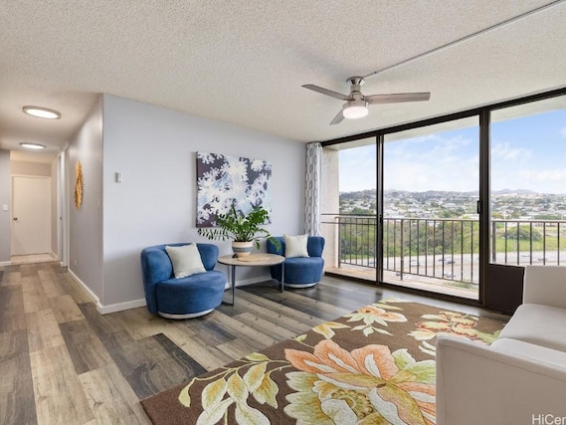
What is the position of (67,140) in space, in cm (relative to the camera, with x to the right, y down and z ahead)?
(-396, -132, 546)

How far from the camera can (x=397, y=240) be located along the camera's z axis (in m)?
4.89

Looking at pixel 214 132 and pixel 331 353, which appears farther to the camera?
pixel 214 132

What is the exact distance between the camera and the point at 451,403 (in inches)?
37.0

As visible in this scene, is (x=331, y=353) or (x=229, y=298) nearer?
(x=331, y=353)

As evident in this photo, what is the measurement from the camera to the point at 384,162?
4.46m

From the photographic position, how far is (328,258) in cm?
585

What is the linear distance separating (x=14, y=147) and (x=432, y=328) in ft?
26.0

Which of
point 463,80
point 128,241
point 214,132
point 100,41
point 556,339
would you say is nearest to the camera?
point 556,339

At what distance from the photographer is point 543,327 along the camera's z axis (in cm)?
161

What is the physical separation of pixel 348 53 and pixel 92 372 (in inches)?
120

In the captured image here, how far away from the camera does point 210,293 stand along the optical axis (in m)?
3.09

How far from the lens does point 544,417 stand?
785mm

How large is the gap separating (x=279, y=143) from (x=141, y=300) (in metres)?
3.14

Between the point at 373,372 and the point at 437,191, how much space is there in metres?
3.43

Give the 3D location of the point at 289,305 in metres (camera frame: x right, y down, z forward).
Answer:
(0.09, 1.13, 3.51)

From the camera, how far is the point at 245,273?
4.52m

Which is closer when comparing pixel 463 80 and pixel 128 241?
pixel 463 80

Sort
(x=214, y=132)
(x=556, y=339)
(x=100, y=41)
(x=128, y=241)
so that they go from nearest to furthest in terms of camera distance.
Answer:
1. (x=556, y=339)
2. (x=100, y=41)
3. (x=128, y=241)
4. (x=214, y=132)

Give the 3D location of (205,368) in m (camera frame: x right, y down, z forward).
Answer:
(-0.56, 1.13, 2.10)

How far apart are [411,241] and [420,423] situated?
365cm

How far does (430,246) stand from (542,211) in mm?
1542

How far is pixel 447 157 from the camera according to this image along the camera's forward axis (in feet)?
14.5
